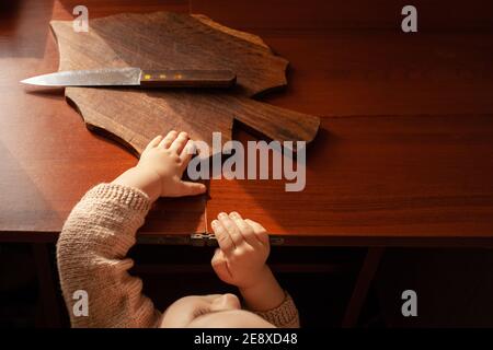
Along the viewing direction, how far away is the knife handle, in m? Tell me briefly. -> Roughly 0.983 metres from the viewpoint.
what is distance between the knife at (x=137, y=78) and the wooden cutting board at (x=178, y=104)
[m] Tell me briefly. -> Looks like 0.062 metres.
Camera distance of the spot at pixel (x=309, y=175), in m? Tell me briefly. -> Estimated at 0.946 metres.
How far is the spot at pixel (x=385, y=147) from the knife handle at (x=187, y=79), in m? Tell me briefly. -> Approximately 0.257 metres.
